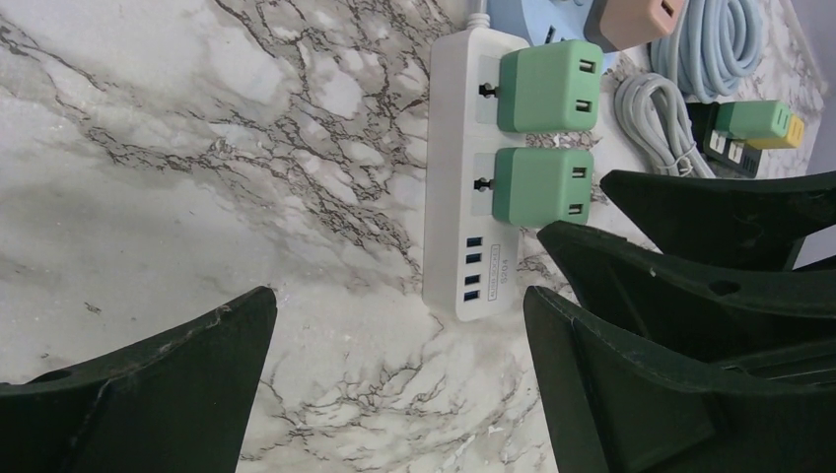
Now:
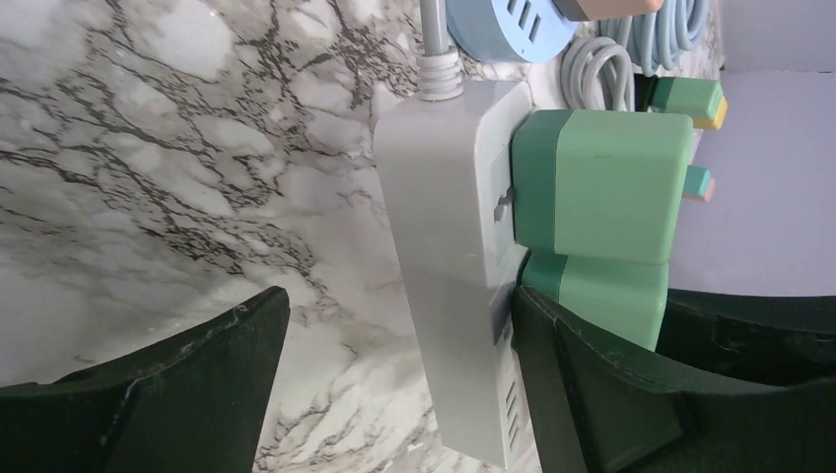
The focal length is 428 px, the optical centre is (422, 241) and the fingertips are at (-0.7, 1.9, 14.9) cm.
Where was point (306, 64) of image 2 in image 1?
[405, 107]
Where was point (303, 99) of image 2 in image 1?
[403, 129]
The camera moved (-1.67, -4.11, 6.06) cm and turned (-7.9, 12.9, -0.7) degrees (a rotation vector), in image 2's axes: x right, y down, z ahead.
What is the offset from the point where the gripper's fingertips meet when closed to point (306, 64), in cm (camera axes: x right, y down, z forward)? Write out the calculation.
Same point in image 1: (405, 107)
Lens distortion: small
Corrected for the turn = (405, 107) rotated by (7.9, -12.9, 0.7) degrees = (304, 31)
Parallax in y = 31 - 64 = -33 px
Pixels from centre = 31 - 241 = -210 px
Depth = (focal length * move down - pixels from centre * move ahead) / parallax = (428 * (-4.11) - (-210) * 6.06) / (-33) = (-1759.08 - (-1272.6)) / (-33) = -486.48 / (-33) = 14.7 cm
Right of the camera = (x - centre x) * depth / focal length = (306 - 422) * 14.7 / 428 = -4.0 cm
Down from the camera = (y - centre y) * depth / focal length = (64 - 241) * 14.7 / 428 = -6.1 cm
From the fingertips = (right, down, depth) - fingertips = (-4.0, -6.1, 14.7) - (-0.7, 1.9, 14.9) = (-3.3, -8.0, -0.2) cm
Between the fingers? no
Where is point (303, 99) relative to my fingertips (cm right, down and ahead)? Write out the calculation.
Same point in image 1: (403, 129)
Lens distortion: small
Corrected for the turn = (403, 129) rotated by (7.9, -12.9, 0.7) degrees = (302, 56)
Parallax in y = 56 - 99 = -43 px
Pixels from centre = 56 - 241 = -185 px
Depth = (focal length * move down - pixels from centre * move ahead) / parallax = (428 * (-4.11) - (-185) * 6.06) / (-43) = (-1759.08 - (-1121.1)) / (-43) = -637.98 / (-43) = 14.8 cm
Right of the camera = (x - centre x) * depth / focal length = (303 - 422) * 14.8 / 428 = -4.1 cm
Down from the camera = (y - centre y) * depth / focal length = (99 - 241) * 14.8 / 428 = -4.9 cm
From the fingertips = (right, down, depth) - fingertips = (-4.1, -4.9, 14.8) - (-0.7, 1.9, 14.9) = (-3.4, -6.8, -0.1) cm
Between the fingers? no
